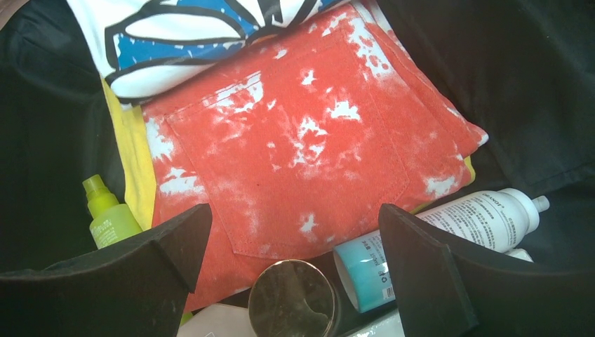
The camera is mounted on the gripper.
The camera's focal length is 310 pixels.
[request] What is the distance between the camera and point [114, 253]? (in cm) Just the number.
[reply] 8.4
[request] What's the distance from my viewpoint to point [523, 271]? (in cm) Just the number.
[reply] 6.2
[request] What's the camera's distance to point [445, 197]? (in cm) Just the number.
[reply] 21.9
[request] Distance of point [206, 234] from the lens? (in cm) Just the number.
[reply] 14.4
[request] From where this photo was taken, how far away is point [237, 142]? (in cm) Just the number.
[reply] 23.3
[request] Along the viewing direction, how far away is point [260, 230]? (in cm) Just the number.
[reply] 20.7
